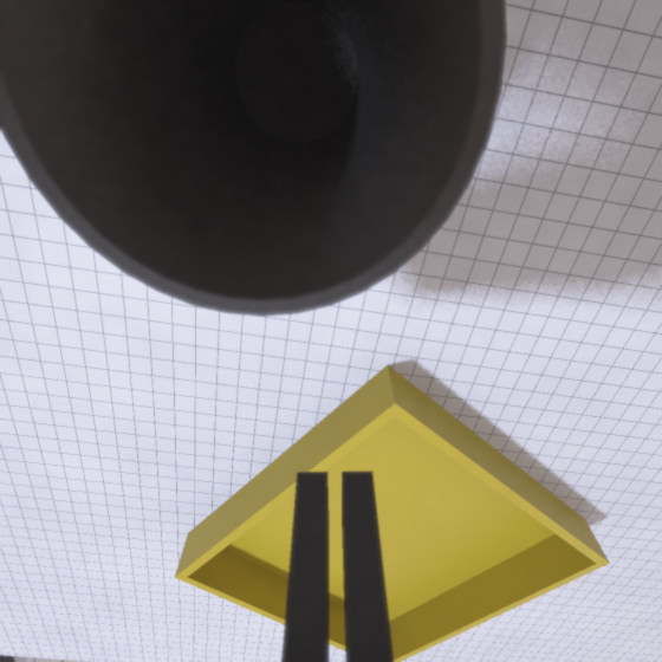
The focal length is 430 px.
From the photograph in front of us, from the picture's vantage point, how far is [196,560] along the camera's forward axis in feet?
0.83

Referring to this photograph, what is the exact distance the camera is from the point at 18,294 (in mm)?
196

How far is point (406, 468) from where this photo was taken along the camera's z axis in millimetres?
250

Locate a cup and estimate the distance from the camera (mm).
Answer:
(252,135), 146 mm

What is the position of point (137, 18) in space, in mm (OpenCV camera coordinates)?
(-37, -60, 83)

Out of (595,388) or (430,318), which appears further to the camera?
(595,388)

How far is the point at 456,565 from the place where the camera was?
11.83 inches

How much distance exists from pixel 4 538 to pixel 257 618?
0.19 m

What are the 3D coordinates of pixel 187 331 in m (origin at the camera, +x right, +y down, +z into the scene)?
(-0.068, 0.000, 0.206)

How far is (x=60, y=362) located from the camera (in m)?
0.21

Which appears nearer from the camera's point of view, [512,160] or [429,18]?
[429,18]

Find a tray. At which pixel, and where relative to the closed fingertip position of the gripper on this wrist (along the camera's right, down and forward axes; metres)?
[424,521], offset (0.059, 0.079, 0.167)

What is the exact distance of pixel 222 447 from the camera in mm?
245

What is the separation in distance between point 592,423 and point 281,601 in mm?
228

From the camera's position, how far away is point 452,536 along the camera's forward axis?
0.929ft

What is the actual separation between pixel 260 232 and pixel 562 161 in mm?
134

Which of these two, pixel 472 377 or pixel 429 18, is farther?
pixel 472 377

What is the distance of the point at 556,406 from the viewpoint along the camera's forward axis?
230mm

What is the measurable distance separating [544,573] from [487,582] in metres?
0.04
